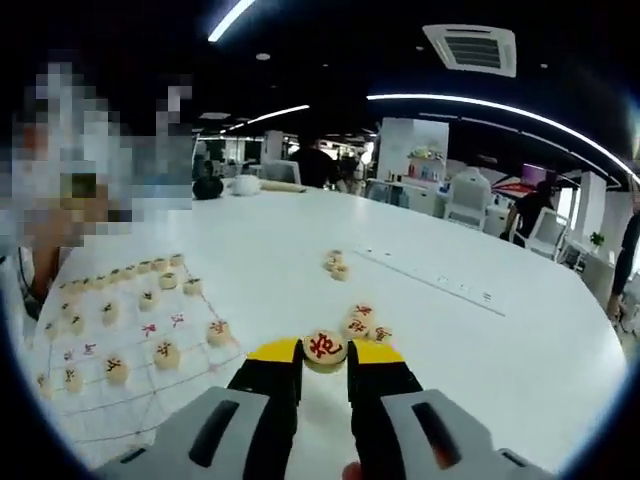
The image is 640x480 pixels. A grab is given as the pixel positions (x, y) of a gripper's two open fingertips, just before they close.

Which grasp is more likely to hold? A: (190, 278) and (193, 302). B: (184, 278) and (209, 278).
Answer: A

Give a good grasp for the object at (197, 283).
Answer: [[171, 300], [215, 276]]

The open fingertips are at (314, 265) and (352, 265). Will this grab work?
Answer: Yes

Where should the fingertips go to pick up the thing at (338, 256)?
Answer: [[317, 273], [352, 261]]

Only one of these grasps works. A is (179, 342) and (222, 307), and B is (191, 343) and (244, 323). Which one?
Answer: B

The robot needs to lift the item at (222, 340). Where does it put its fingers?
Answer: [[197, 340], [241, 329]]

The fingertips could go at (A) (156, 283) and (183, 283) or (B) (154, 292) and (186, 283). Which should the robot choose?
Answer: A

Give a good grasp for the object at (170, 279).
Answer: [[153, 288], [184, 279]]

